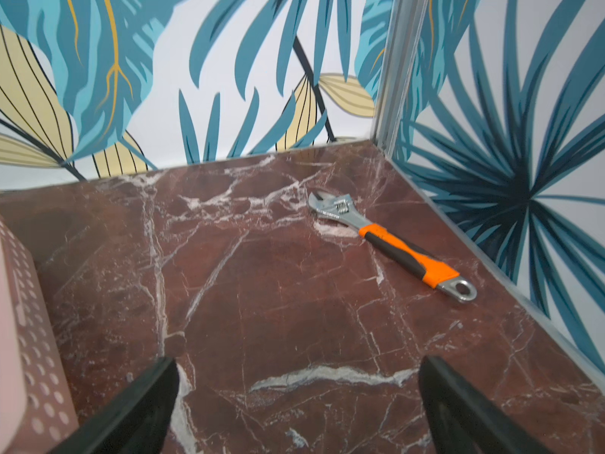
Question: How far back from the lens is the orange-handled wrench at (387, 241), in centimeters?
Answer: About 28.0cm.

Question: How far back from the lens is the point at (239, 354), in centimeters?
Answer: About 21.1cm.

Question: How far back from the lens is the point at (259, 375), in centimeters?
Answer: About 20.1cm.

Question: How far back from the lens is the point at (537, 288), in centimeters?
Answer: About 29.2cm.

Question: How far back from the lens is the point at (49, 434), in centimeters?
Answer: About 13.8cm.

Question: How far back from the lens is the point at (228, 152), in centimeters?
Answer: About 45.4cm.

